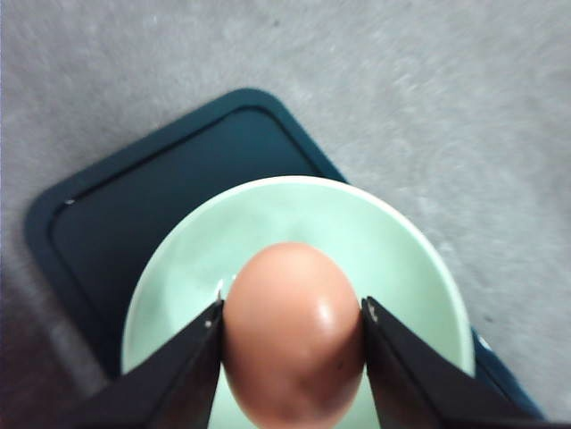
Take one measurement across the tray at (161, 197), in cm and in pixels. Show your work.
True span ≈ 16.8 cm
Edge pixels: (60, 300), (285, 108)
Span in pixels = √((285 − 60)² + (300 − 108)²) = 296 px
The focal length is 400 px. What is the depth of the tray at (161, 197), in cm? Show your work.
Depth = focal length × true span ÷ span in pixels = 400 × 16.8 ÷ 296 = 22.7 cm
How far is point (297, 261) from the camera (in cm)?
11.3
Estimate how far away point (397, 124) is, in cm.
28.2
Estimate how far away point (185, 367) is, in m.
0.088
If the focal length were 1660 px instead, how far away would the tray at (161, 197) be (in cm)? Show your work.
Depth = focal length × true span ÷ span in pixels = 1660 × 16.8 ÷ 296 = 94.2 cm
